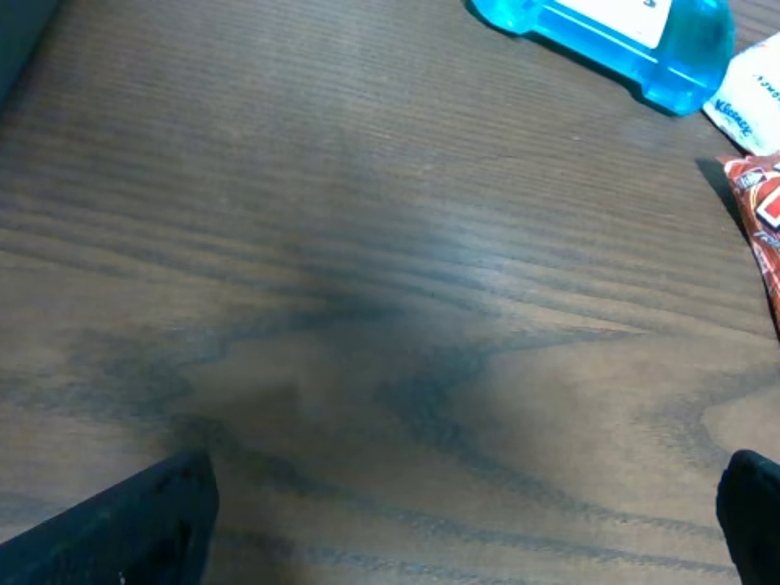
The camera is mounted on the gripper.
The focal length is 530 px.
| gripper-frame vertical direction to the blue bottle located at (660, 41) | up |
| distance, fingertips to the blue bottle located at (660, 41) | 9.4 inches |
